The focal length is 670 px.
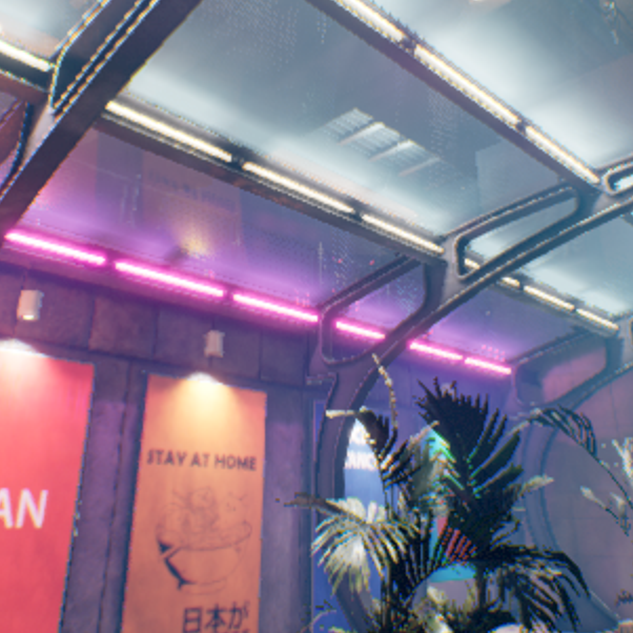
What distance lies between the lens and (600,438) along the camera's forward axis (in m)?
18.1

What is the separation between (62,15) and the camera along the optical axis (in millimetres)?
17093

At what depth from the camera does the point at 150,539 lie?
11.3 m

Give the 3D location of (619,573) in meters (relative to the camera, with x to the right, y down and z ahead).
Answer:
(7.34, 6.01, 17.34)

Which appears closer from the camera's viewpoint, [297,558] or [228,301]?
[228,301]

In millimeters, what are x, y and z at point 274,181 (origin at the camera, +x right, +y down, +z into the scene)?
(-580, -1922, 9186)

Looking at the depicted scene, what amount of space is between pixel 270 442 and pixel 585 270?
35.6 ft

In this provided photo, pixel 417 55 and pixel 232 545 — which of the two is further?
pixel 232 545

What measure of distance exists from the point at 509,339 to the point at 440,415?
13.6 m

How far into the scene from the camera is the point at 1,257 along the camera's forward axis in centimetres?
1019

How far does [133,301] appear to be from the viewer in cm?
1186

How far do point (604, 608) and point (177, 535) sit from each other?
33.1ft

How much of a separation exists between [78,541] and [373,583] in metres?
6.49

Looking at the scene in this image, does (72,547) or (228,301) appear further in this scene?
(228,301)

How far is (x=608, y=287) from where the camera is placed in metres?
18.5

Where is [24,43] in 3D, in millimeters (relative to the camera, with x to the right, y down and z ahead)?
(-7784, -7341, 17086)

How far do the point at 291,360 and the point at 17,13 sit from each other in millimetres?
11275

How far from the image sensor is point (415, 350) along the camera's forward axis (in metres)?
15.8

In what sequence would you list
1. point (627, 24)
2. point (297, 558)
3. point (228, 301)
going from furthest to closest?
point (627, 24) > point (297, 558) > point (228, 301)

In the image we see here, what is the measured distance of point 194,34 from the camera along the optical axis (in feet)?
56.2

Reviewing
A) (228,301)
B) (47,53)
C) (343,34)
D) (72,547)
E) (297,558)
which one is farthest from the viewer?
(47,53)

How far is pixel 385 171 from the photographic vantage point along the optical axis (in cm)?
2633

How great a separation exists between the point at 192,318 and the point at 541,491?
1024cm
